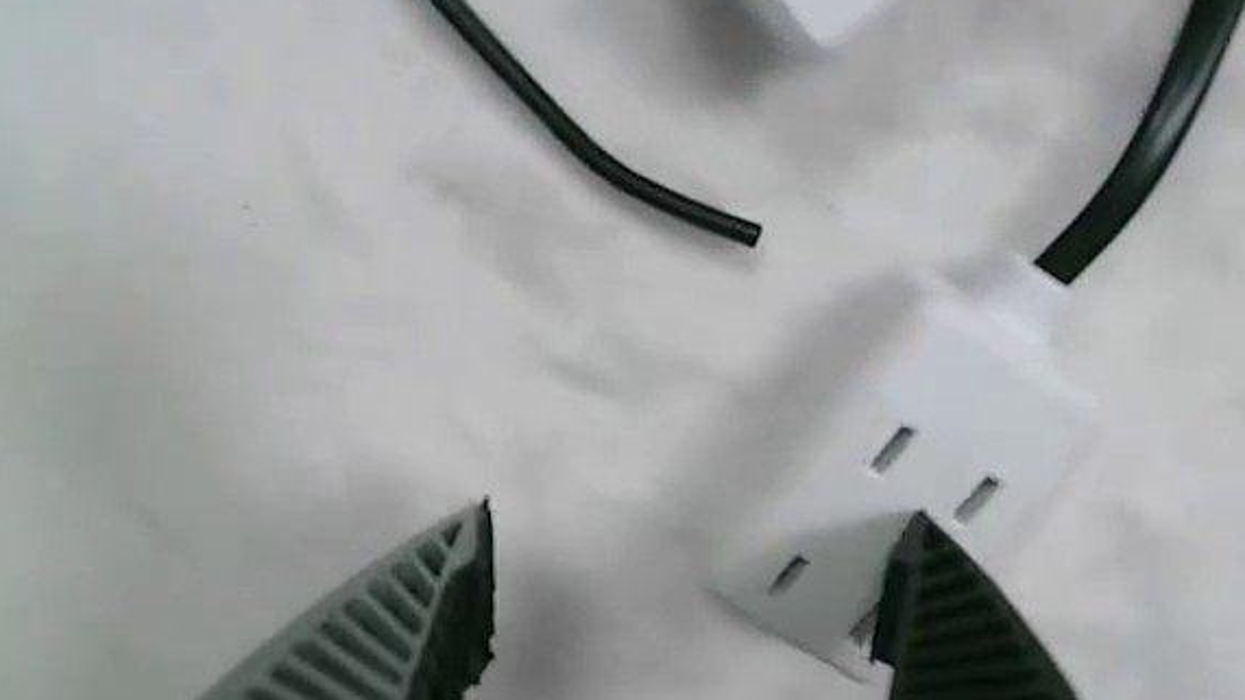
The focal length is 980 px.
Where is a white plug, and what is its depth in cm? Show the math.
Position in the image: (956, 424)
Opposite edges: (796, 645), (1059, 283)
Size in the image = √((1059 − 796)² + (645 − 283)²) = 447 px
Physical size ≈ 6.2 cm
Distance from the camera = focal length × physical size / size in the image = 980 × 6.2 / 447 = 13.6 cm
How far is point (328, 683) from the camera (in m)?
0.095
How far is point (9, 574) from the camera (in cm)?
17.2
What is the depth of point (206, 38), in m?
0.133
